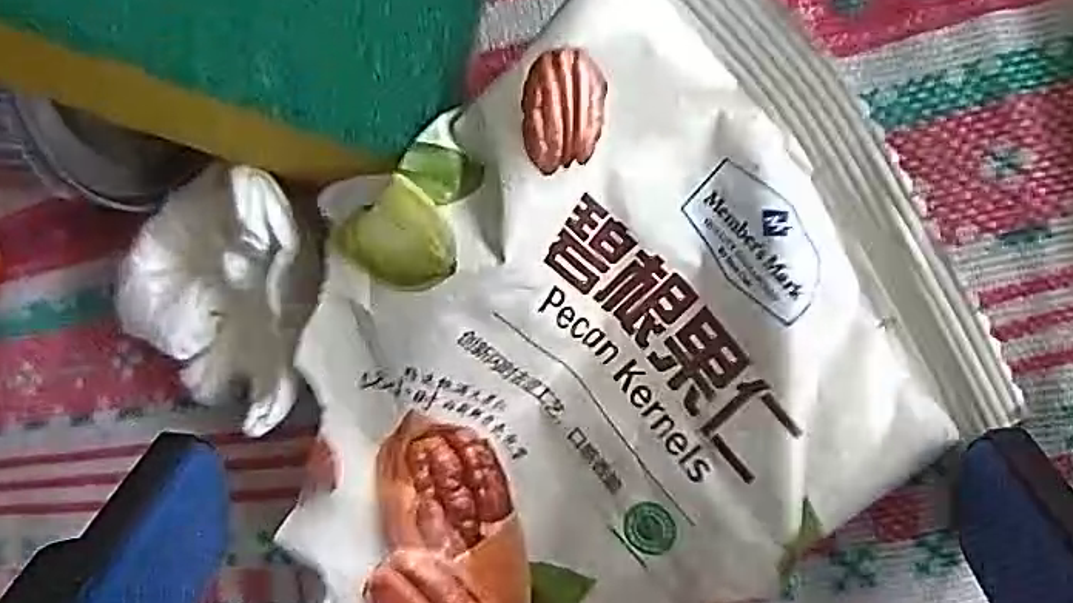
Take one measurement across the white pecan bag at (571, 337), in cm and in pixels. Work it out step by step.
Actual size ≈ 6.7 cm
Opposite edges: (426, 152), (776, 599)
Apparent size = √((776 - 426)² + (599 - 152)²) = 568 px
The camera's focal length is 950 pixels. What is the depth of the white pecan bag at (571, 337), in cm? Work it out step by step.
Depth = focal length × actual size / apparent size = 950 × 6.7 / 568 = 11.2 cm
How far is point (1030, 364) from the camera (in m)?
0.109
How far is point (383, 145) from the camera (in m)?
0.109
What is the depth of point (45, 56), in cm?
8.8
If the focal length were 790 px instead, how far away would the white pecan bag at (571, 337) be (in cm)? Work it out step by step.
Depth = focal length × actual size / apparent size = 790 × 6.7 / 568 = 9.3 cm
